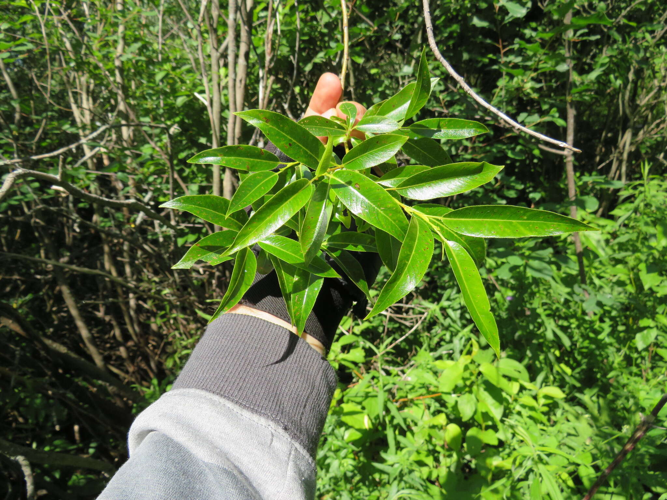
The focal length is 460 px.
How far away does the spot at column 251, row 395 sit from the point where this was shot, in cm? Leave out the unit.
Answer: 41.4
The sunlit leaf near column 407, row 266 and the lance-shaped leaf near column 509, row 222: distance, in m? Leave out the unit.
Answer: 0.069
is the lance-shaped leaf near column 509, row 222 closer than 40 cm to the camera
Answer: yes
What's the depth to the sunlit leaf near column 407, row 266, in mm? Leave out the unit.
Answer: 280
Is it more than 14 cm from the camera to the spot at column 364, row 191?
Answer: yes
